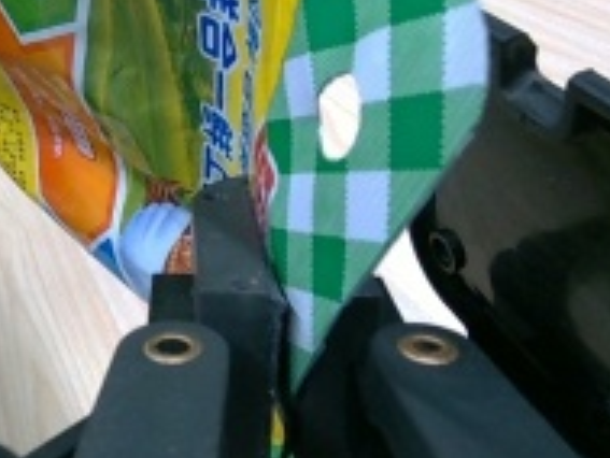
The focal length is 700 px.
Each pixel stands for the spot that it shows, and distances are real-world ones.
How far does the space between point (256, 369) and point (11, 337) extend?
255 millimetres

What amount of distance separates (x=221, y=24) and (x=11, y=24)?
0.060m

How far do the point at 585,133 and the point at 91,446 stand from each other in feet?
0.256

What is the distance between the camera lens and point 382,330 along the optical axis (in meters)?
0.079

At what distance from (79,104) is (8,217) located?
0.834 feet

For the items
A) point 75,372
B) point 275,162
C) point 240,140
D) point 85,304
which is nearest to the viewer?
point 275,162

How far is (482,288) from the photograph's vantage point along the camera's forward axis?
14.9cm

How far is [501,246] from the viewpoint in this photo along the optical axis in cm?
13.8

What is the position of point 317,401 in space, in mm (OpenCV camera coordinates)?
(1, 20, 82)

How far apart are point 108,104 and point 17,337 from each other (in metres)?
0.209

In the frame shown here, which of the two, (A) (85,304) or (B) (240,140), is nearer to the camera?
(B) (240,140)

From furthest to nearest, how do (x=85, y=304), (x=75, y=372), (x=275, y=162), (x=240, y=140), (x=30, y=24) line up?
(x=85, y=304) → (x=75, y=372) → (x=30, y=24) → (x=240, y=140) → (x=275, y=162)

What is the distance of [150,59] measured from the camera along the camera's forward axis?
116 millimetres

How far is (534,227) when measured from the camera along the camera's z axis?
124 mm

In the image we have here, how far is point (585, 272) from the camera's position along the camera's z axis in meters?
0.116

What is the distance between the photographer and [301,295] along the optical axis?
3.19 inches

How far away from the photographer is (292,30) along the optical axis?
7.6 centimetres

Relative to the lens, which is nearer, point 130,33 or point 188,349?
point 188,349

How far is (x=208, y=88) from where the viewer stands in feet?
0.359

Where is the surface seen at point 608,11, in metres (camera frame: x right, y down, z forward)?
(0.164, -0.120, 0.407)

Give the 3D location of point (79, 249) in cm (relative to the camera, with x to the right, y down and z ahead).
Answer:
(-11.2, 1.1, 33.5)

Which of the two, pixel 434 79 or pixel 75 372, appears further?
pixel 75 372

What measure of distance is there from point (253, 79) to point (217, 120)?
0.024 meters
